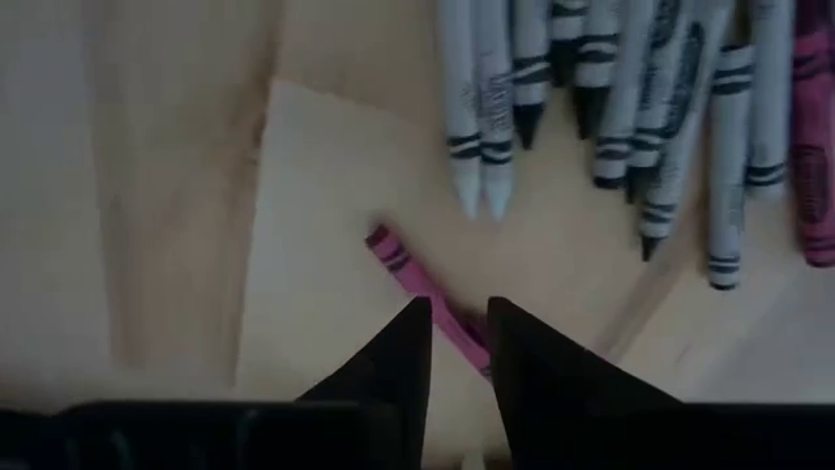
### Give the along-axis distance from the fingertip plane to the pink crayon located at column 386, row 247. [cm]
3 cm

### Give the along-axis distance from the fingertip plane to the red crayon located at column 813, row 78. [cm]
2 cm

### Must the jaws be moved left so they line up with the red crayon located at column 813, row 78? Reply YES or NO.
NO

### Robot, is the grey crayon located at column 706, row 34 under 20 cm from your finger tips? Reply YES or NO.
YES

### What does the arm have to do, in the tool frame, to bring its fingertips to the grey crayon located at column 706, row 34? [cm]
6 cm right, 7 cm up, 2 cm forward

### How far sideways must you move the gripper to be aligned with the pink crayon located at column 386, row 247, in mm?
22 mm left

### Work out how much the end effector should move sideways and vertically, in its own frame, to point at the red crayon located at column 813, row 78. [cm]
9 cm right, 6 cm up

